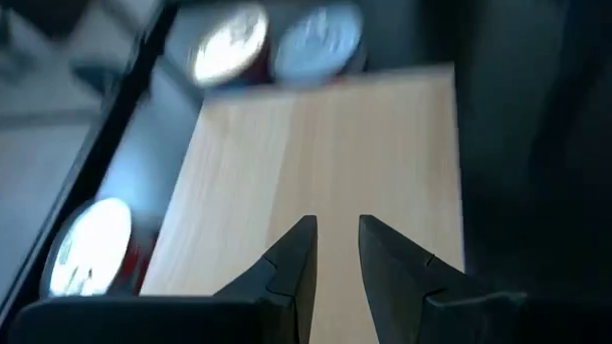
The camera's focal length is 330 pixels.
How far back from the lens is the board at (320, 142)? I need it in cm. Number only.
22.8

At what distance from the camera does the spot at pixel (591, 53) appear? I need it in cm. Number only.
22.9

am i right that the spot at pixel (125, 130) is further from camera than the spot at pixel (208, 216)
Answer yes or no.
yes

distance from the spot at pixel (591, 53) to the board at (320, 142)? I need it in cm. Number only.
20.6

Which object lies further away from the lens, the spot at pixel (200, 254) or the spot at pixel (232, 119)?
spot at pixel (232, 119)

